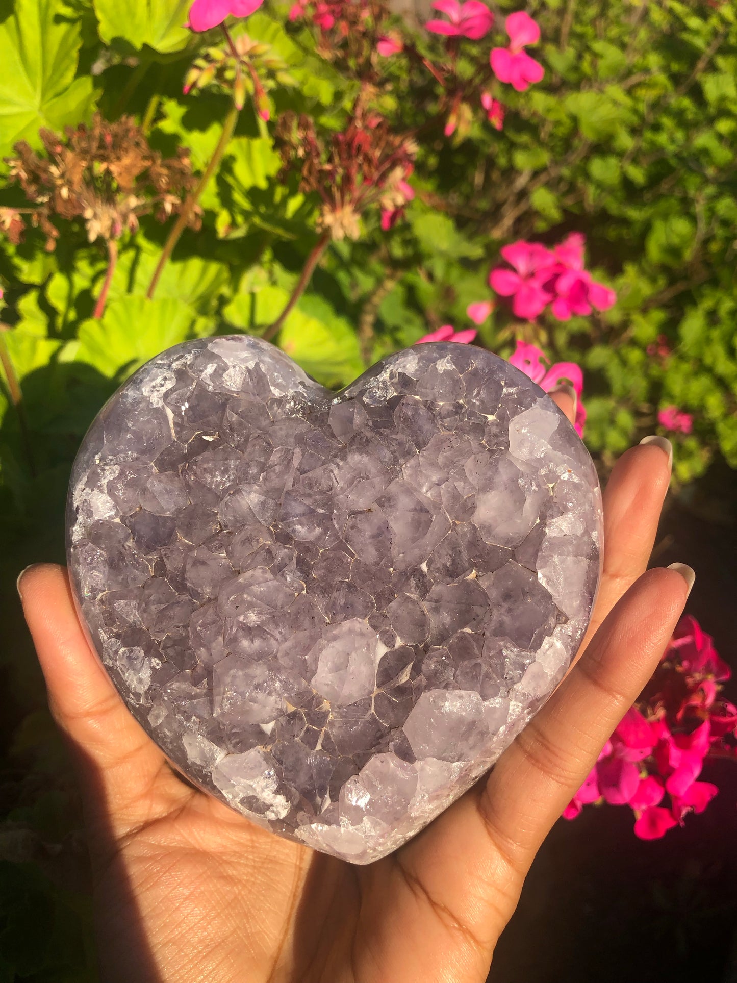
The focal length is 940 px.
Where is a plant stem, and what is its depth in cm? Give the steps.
Location: (194, 198)
Opposite edges: (147, 296), (237, 109)
Span in the image = sqrt((237 - 147)**2 + (296 - 109)**2) = 208 px
True span ~ 6.8 cm
Distance = focal length * true span / span in the image = 940 * 6.8 / 208 = 30.7 cm
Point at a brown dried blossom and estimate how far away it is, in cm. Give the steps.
Location: (347, 166)
Opposite edges: (277, 140), (400, 187)
Span in the image = sqrt((400 - 277)**2 + (187 - 140)**2) = 132 px
True span ~ 4.3 cm
Distance = focal length * true span / span in the image = 940 * 4.3 / 132 = 30.6 cm
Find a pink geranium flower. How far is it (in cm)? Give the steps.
Location: (551, 376)
Opposite edges: (517, 344), (585, 408)
Span in the image = sqrt((585 - 517)**2 + (408 - 344)**2) = 93 px
True span ~ 3.3 cm
Distance = focal length * true span / span in the image = 940 * 3.3 / 93 = 33.4 cm
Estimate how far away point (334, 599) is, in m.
0.251
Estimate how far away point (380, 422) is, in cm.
26.2
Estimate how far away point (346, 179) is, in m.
0.299
